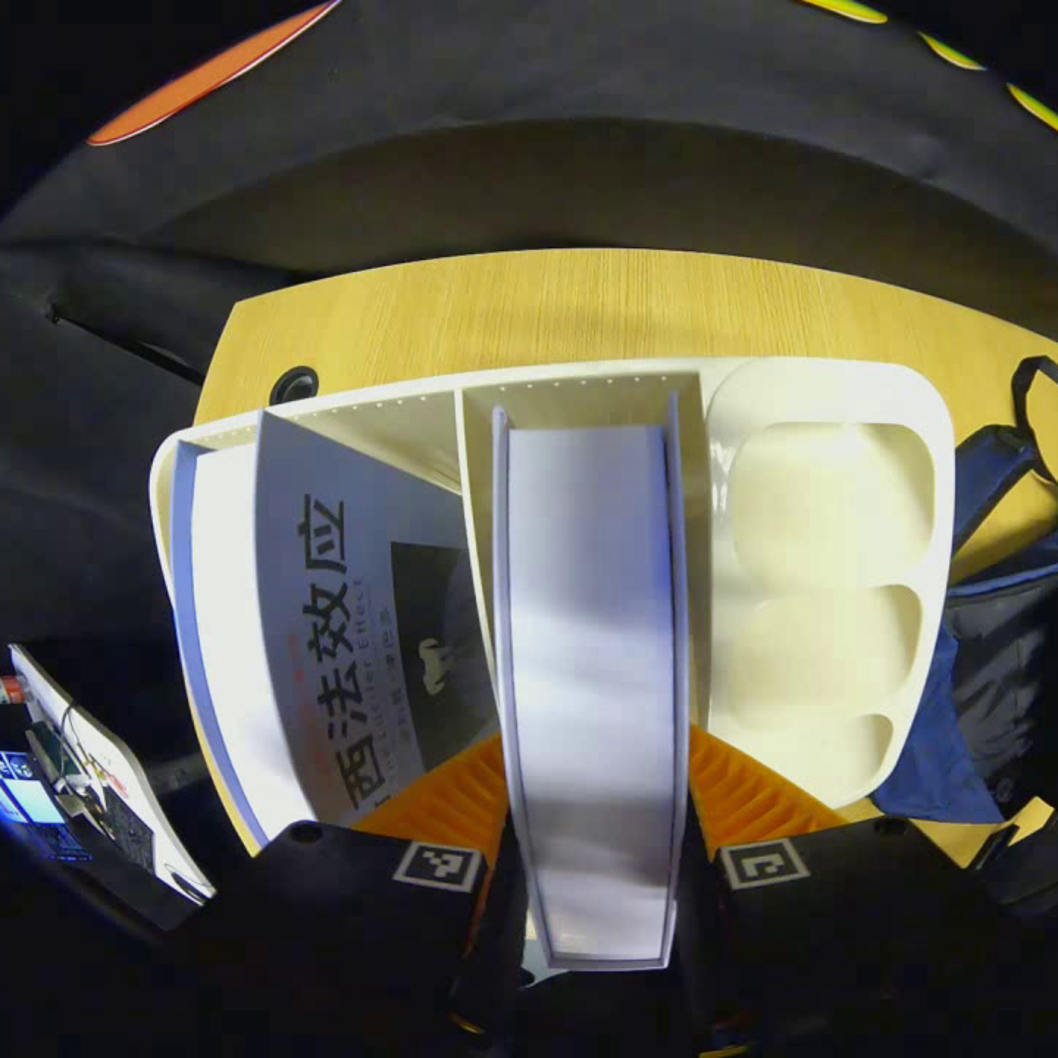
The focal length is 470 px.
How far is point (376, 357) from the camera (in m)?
0.326
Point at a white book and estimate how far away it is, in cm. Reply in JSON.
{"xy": [591, 645], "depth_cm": 9.8}
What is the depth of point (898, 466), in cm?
14.1
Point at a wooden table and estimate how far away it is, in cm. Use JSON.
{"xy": [598, 301], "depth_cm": 32.6}
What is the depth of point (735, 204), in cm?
25.0
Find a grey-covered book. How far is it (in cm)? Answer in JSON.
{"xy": [350, 617], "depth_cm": 11.5}
